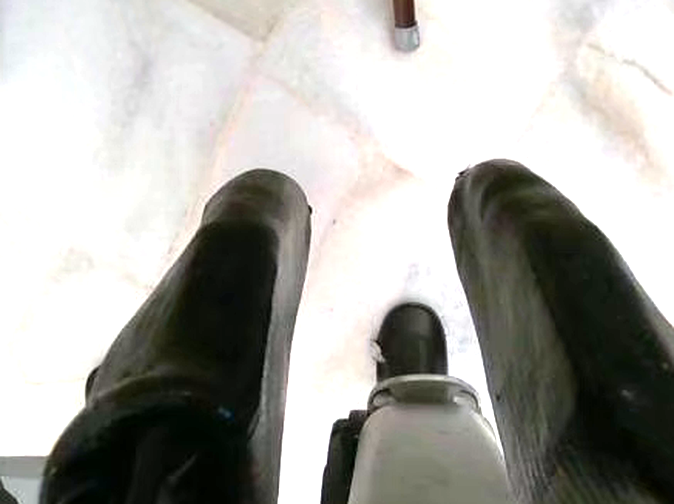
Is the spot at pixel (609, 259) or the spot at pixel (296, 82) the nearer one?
The spot at pixel (609, 259)
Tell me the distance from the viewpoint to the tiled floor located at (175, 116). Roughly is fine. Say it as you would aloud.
Sixty-six centimetres
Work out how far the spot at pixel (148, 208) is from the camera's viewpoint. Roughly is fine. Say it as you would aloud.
Sixty-seven centimetres
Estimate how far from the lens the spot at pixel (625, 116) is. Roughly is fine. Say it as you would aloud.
Sixty-three centimetres
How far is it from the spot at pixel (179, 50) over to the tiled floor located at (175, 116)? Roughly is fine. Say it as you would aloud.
Seven centimetres
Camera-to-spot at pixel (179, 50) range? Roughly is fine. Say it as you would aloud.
Sixty-six centimetres
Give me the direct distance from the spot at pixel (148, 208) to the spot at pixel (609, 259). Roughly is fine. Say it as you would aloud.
Sixty-four centimetres
